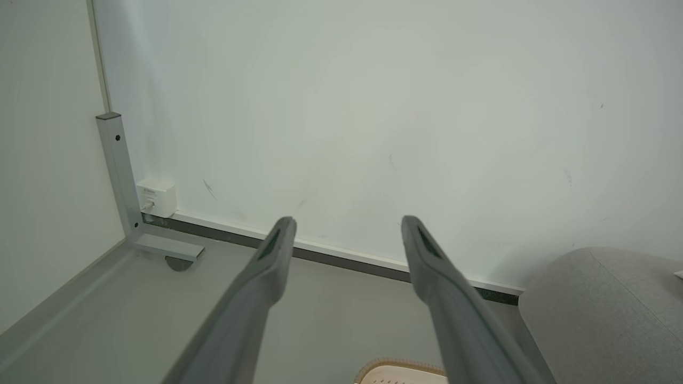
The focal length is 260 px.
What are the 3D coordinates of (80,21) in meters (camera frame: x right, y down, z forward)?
(-0.447, -0.312, 0.409)

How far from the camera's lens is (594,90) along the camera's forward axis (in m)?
0.518

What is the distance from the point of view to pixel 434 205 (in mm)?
682

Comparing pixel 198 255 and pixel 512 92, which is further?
pixel 198 255

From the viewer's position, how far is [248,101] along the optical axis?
0.601 meters

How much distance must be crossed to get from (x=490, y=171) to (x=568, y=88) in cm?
22.5

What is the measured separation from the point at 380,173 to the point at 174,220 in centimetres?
61.4

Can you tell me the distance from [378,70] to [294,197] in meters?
0.372

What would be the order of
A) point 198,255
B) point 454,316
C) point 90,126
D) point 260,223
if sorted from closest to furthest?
point 454,316 < point 90,126 < point 198,255 < point 260,223

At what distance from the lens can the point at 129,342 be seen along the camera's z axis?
1.663 ft

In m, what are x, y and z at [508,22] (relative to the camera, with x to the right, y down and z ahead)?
(0.322, -0.349, 0.483)

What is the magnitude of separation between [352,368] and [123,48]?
2.912 ft

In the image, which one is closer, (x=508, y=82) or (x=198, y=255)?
(x=508, y=82)

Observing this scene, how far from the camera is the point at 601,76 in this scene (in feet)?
1.656

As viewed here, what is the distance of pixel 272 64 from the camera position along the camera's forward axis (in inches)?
22.08

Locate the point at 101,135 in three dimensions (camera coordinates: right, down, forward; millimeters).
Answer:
(-479, -136, 497)

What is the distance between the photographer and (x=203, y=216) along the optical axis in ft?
2.520

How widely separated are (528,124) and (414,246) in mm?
645

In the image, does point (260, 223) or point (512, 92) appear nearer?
point (512, 92)

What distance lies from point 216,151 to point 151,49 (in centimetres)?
26.1

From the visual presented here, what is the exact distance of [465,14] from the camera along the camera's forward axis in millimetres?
485

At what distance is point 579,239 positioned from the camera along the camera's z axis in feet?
2.255

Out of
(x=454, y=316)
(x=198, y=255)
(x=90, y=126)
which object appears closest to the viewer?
(x=454, y=316)
